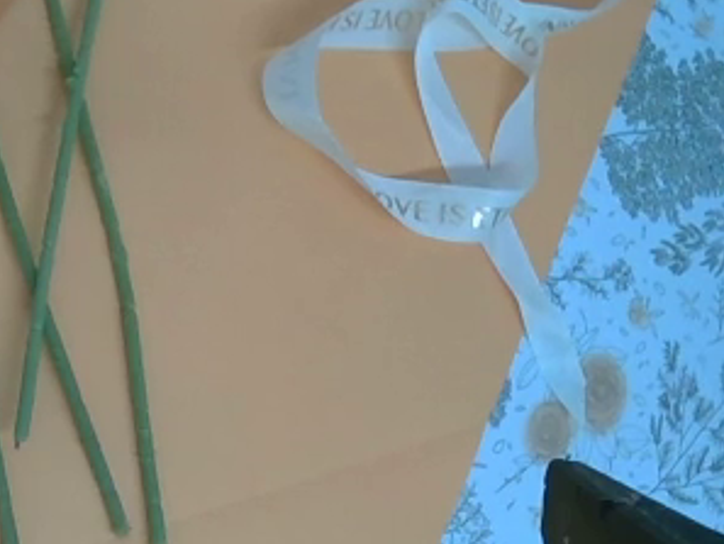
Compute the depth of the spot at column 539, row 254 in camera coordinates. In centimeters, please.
Approximately 48.6 centimeters.
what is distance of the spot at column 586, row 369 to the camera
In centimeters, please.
Approximately 49.3 centimeters.
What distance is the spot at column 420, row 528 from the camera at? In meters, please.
Approximately 0.418 meters.
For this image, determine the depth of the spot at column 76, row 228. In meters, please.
Approximately 0.344 meters.
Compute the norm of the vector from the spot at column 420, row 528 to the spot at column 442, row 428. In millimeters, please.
Approximately 46 millimeters.
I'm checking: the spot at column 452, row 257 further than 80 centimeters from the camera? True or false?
False.
